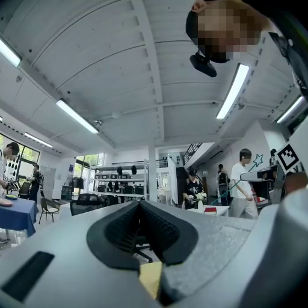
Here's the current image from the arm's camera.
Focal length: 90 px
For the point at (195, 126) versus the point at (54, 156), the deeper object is the point at (54, 156).
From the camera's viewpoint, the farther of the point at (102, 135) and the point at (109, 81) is the point at (102, 135).
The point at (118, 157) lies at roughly five hundred eighty-four centimetres from the camera.
